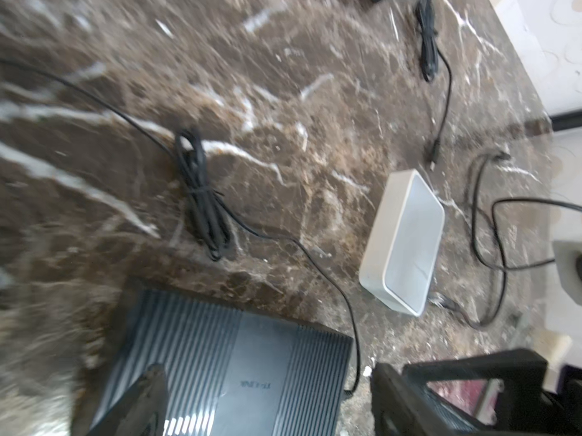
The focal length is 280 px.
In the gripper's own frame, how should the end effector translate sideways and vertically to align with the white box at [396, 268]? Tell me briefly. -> You'd move 0.104 m to the right and 0.044 m down.
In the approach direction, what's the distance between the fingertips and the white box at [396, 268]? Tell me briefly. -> Estimated 0.121 m.
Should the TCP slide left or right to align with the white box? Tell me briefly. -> Confirmed: right.
